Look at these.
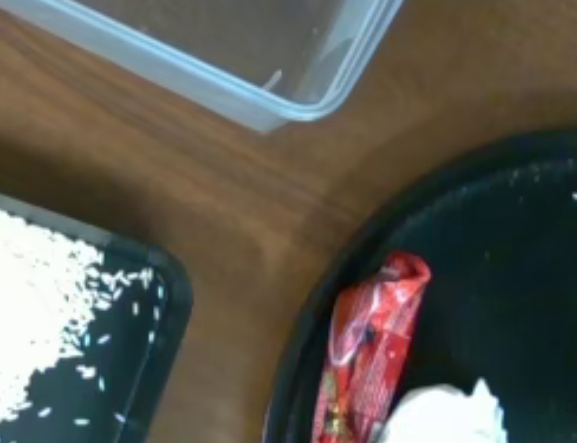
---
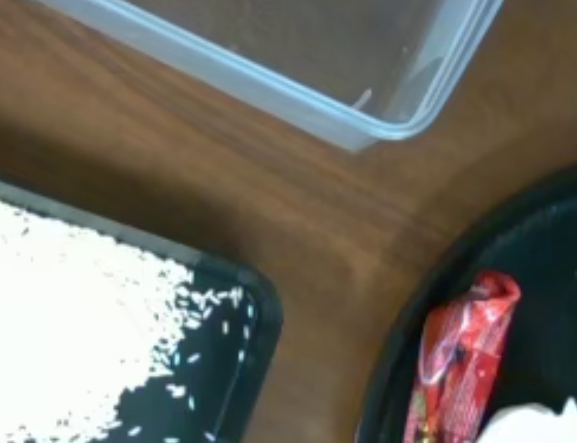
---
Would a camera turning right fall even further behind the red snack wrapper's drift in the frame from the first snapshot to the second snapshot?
No.
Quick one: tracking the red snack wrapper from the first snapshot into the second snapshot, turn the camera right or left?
Right.
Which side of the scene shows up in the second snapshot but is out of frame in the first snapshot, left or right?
Left.
